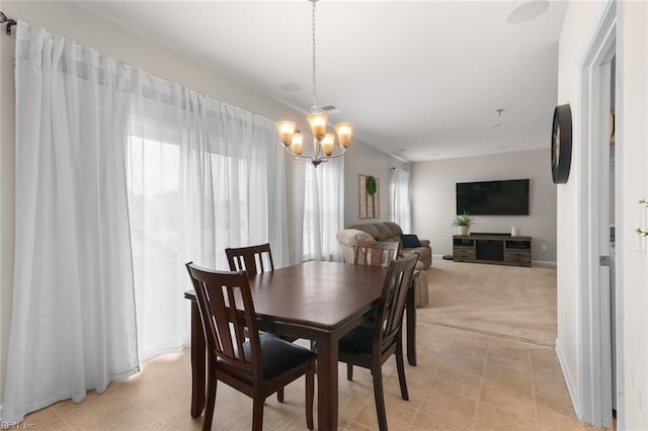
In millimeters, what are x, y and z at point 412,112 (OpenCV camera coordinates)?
(1288, -1494, 4340)

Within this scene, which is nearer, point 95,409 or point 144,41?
point 95,409

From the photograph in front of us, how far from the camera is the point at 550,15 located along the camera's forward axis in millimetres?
2213

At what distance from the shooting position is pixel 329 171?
4.78 m

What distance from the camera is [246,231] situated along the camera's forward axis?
3.22m

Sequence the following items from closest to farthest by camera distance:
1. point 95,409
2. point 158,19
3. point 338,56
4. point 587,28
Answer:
point 587,28 → point 95,409 → point 158,19 → point 338,56

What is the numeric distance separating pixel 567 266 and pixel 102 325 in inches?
128

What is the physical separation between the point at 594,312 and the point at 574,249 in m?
0.38

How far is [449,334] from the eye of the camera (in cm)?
296

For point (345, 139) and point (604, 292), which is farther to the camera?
point (345, 139)

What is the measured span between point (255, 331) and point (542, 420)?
1750 millimetres

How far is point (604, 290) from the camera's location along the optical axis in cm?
163

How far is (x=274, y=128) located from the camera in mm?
3623

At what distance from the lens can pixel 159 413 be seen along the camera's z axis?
1.84 meters

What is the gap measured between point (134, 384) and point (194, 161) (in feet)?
5.89

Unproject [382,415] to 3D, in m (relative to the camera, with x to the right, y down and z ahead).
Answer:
(0.31, 1.07, 1.59)

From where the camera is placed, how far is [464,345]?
2.71 metres

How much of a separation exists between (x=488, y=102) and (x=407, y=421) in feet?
12.8

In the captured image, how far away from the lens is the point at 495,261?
6840 mm

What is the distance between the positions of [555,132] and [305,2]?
6.93ft

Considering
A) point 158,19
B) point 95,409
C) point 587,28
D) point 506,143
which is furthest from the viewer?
point 506,143

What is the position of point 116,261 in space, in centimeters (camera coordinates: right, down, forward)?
(-148, 33, 214)

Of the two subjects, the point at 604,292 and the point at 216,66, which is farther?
the point at 216,66
